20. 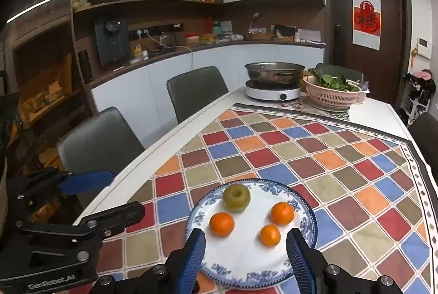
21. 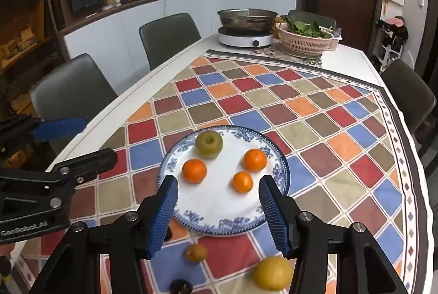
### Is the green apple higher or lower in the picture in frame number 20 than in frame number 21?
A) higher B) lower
B)

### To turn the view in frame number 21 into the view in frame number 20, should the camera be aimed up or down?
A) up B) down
A)

